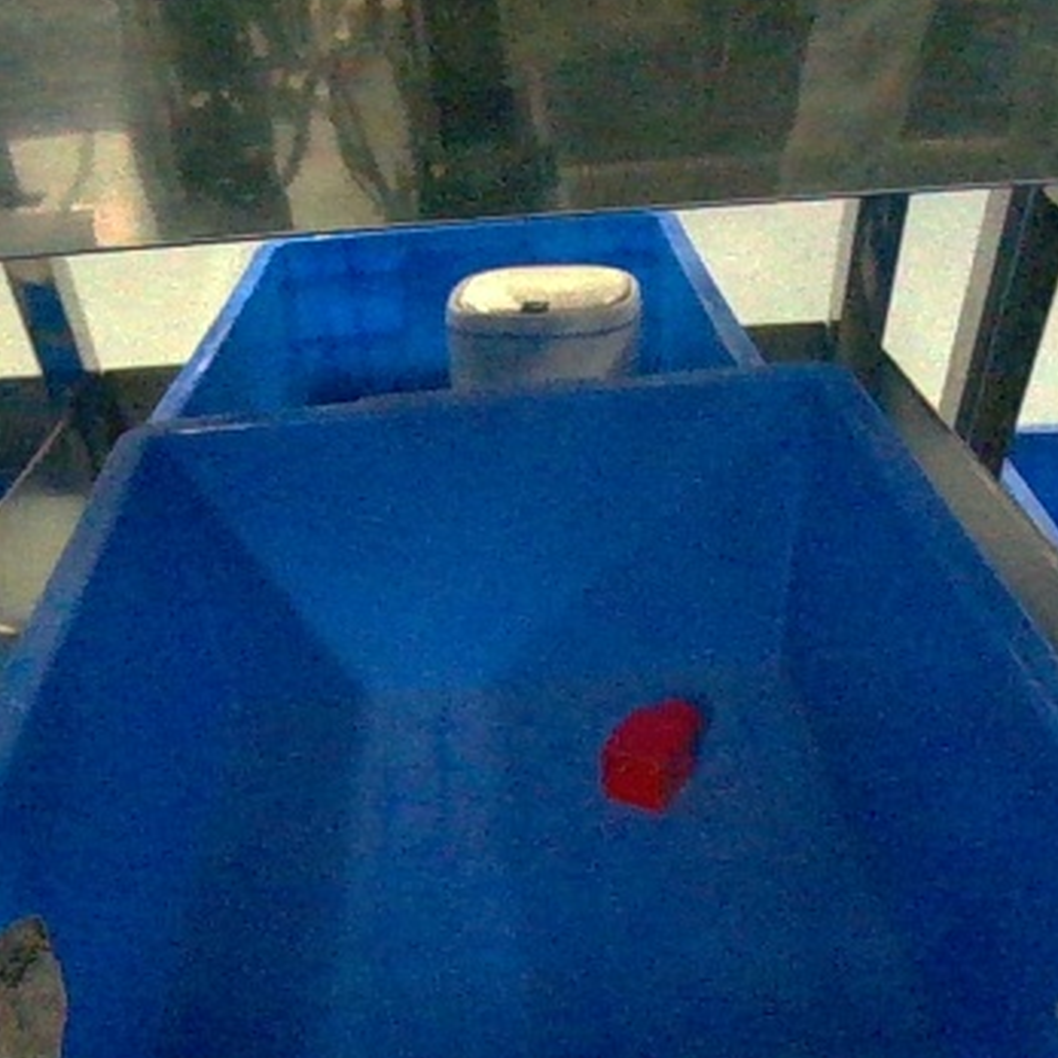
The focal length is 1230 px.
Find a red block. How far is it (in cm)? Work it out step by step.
Pixel: (650, 751)
Endpoints: (638, 808), (661, 700)
Size in pixels = sqrt((661 - 638)^2 + (808 - 700)^2) = 110 px
Real size: about 5.6 cm
Depth = focal length * real size / size in pixels = 1230 * 5.6 / 110 = 62.6 cm
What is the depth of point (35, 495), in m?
0.92
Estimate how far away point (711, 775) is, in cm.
61.6
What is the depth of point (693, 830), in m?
0.59
